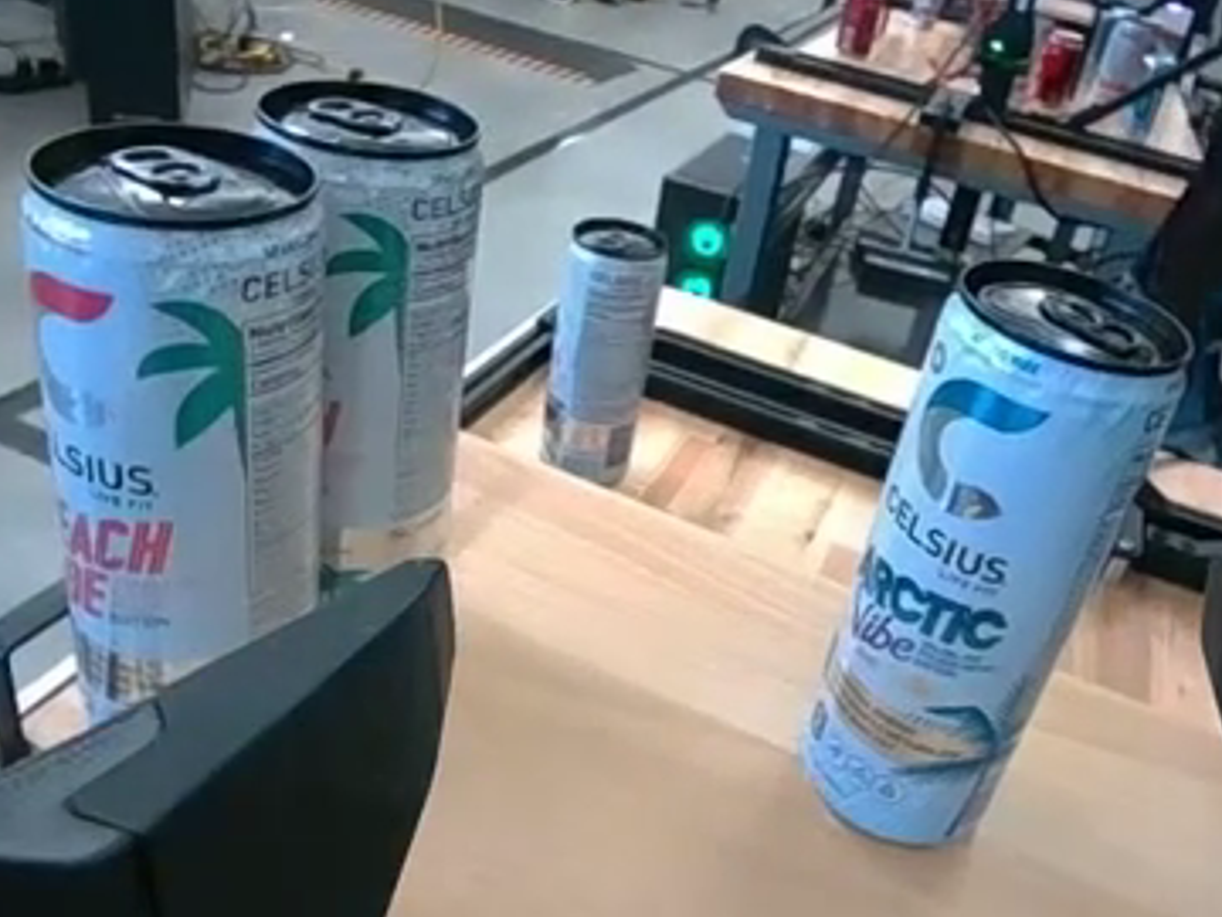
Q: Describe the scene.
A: Several tall Celsius drink cans stand on a wooden work surface, with a dark gripper in the foreground. One can on the right reads Arctic Vibe, and two on the left have green palm trees. Behind them is a workshop-like space with another wooden table holding more cans, some cables and green lights.
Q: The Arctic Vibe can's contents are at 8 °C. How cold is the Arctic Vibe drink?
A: 8 °C
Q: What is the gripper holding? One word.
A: Nothing
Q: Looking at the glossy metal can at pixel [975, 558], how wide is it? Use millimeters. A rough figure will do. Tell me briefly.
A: Something like 54 mm.
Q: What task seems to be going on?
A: A robot gripper seems to be picking up or sorting drink cans on a wooden table.
